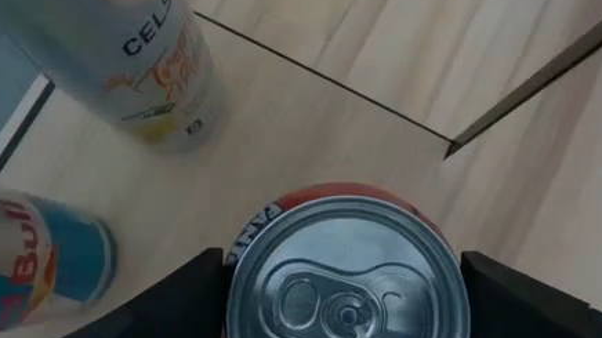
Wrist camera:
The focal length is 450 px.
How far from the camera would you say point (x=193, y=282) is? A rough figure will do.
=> About 0.08 m.
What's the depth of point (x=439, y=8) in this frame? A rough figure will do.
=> About 0.28 m.
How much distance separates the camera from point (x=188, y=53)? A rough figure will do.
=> About 0.16 m.
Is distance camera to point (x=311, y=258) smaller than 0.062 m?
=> Nope.
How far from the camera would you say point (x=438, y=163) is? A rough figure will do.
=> About 0.26 m.
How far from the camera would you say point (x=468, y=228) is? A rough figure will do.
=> About 0.26 m.
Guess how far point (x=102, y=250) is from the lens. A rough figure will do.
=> About 0.19 m.
